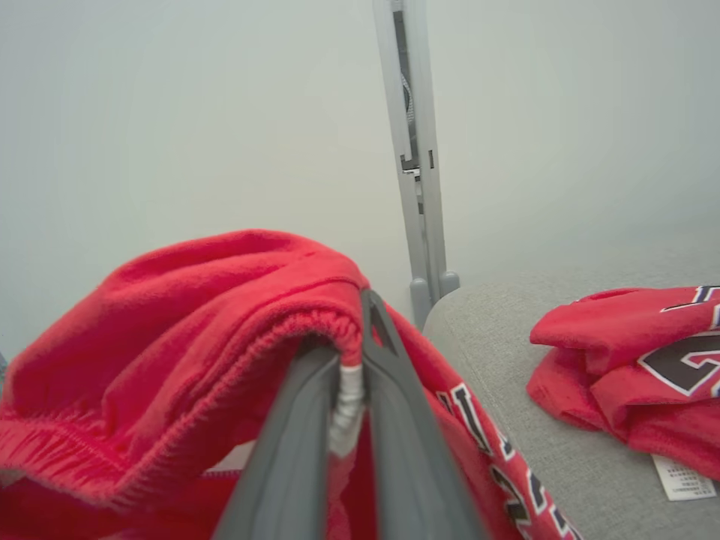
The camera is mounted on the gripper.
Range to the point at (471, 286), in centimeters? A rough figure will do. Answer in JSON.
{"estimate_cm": 52}
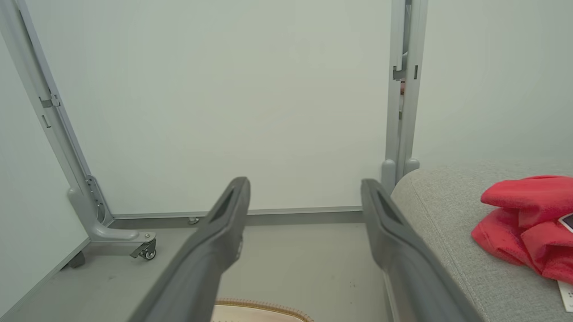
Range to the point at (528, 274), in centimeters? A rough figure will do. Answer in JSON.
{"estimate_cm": 26}
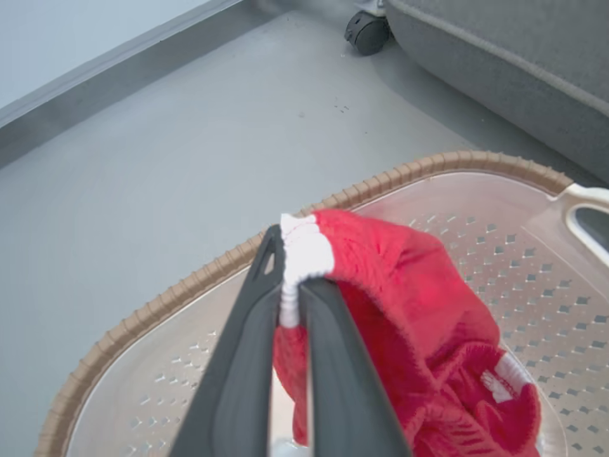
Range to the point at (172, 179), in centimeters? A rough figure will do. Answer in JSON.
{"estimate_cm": 39}
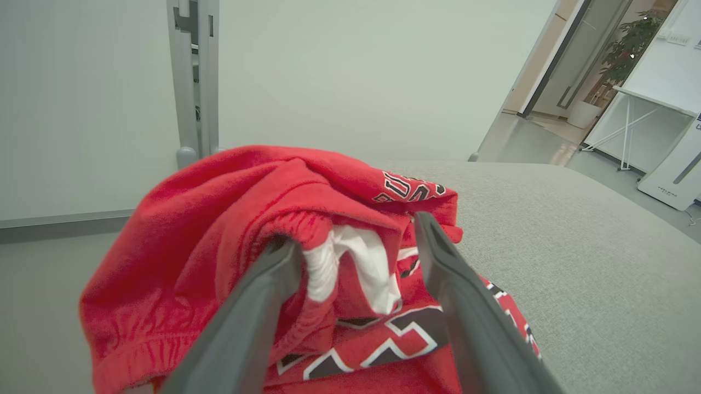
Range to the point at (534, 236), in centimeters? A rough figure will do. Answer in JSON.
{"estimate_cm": 37}
